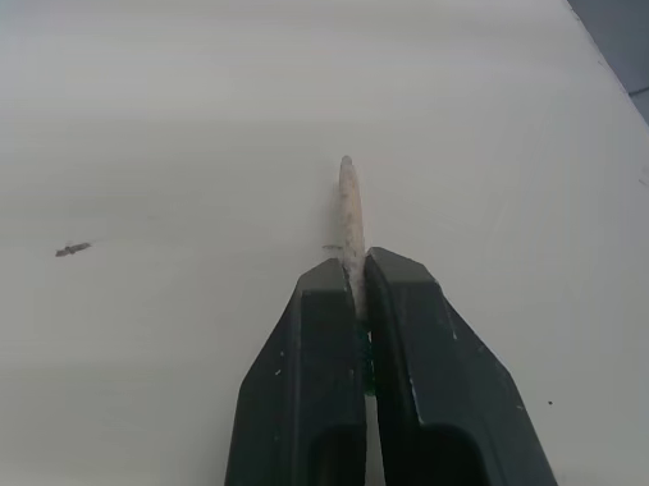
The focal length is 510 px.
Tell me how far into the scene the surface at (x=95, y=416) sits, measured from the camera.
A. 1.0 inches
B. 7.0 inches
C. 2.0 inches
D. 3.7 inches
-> D.
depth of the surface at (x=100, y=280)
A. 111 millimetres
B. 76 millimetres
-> A.
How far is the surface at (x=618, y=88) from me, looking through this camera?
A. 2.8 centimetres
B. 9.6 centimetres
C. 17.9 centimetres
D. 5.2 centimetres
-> C.
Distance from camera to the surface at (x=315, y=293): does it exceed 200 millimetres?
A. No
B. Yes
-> A.
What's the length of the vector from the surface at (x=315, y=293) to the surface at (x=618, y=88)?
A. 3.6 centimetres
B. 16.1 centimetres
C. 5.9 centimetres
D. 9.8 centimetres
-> B.
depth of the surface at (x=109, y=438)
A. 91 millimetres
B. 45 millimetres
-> A.
